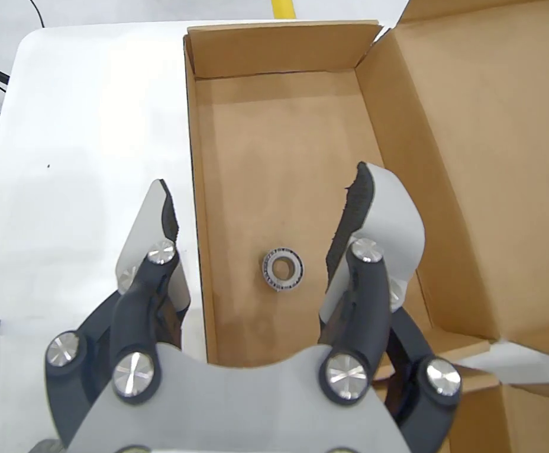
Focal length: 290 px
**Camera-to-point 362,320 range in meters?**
Somewhere near 0.073 m.

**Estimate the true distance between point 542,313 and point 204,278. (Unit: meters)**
0.255 m or so.

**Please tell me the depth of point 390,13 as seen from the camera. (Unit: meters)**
The camera is 1.130 m from point 390,13.

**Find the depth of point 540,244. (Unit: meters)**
It's about 0.227 m away.

